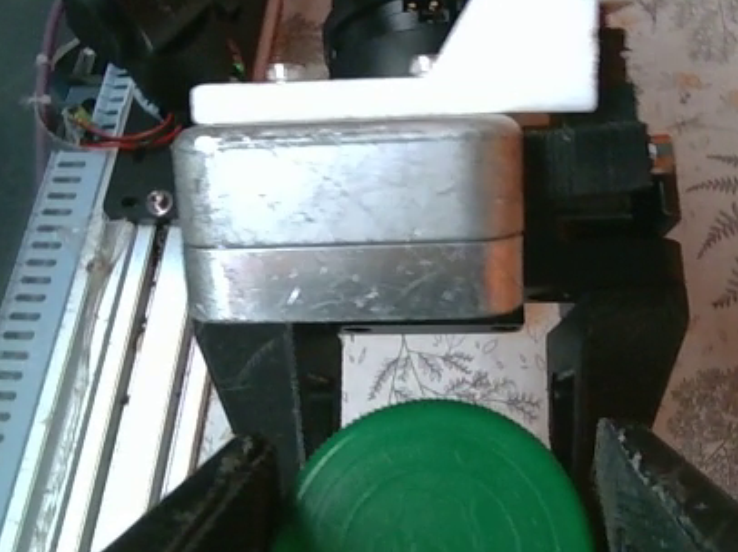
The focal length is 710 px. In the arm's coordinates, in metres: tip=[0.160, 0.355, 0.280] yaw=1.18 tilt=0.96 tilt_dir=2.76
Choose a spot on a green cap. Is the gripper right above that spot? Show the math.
Green cap: pixel (431, 525)
Where the gripper would land: (439, 459)
Offset right in the image ≈ -0.002 m
Offset up in the image ≈ -0.009 m
Image right, in the arm's axes = (cos(yaw), sin(yaw)) = (cos(1.18), sin(1.18)) = (0.381, 0.925)
Image up, in the arm's axes = (-sin(yaw), cos(yaw)) = (-0.925, 0.381)
Move = offset right · image right + offset up · image up = -0.002 · (0.381, 0.925) + (-0.009) · (-0.925, 0.381) = (0.008, -0.005) m
New position = tip + move = (0.160, 0.355) + (0.008, -0.005) = (0.168, 0.350) m
Length of the move = √(0.008² + (-0.005)²) = 0.009 m
Lined up (within 0.02 m)? 0.009 < 0.02, so yes
